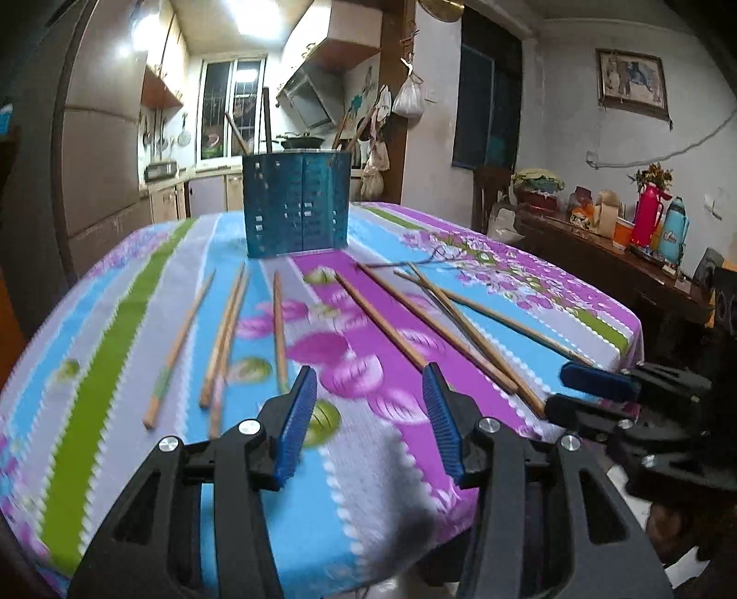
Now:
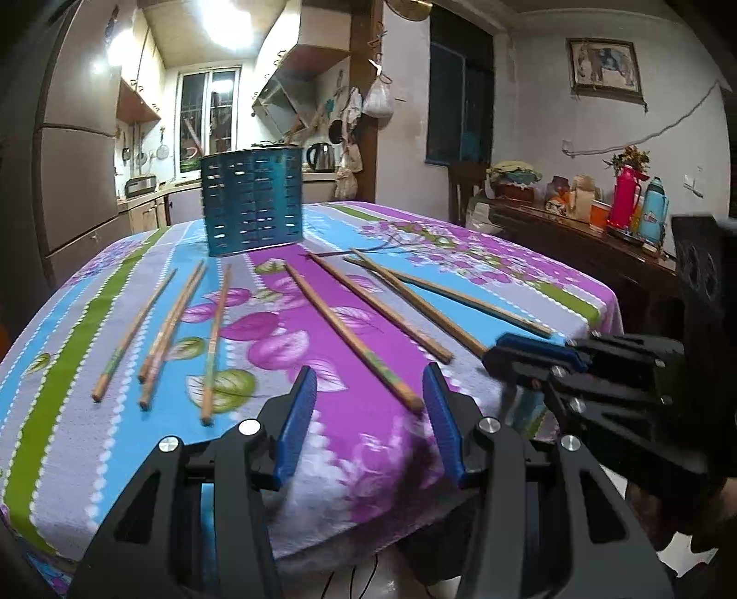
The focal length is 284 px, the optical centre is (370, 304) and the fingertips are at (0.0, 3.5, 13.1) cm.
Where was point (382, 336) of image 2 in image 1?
[451, 364]
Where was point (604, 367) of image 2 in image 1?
[645, 395]
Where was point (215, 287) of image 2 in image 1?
[265, 297]
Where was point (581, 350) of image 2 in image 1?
[633, 379]
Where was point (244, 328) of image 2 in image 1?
[310, 349]
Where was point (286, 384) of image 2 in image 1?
[371, 417]
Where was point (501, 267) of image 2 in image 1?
[542, 290]
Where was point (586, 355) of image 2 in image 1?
[638, 384]
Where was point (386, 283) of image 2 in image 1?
[443, 305]
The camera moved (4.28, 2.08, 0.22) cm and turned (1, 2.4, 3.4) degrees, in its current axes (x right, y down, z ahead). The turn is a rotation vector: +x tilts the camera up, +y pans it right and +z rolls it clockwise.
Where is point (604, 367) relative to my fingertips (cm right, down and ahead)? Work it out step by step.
In image 1: (645, 395)
Lens distortion: too large to triangulate
Depth ≈ 11.9 cm
Right of the camera ≈ 13.5 cm
Down from the camera ≈ 3.6 cm
From the fingertips = (right, down, depth) - fingertips = (13.5, 3.6, 11.9) - (0.0, 3.5, 13.1) = (13.5, 0.1, -1.2) cm
Would closing now pinch that exact spot? no
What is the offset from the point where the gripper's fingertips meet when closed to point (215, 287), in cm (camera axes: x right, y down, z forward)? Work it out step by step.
In image 1: (265, 297)
Lens distortion: too large to triangulate
Depth ≈ 25.1 cm
Right of the camera ≈ -15.3 cm
Down from the camera ≈ -1.7 cm
From the fingertips = (right, down, depth) - fingertips = (-15.3, -1.7, 25.1) - (0.0, 3.5, 13.1) = (-15.3, -5.2, 12.0) cm
Would closing now pinch that exact spot? no
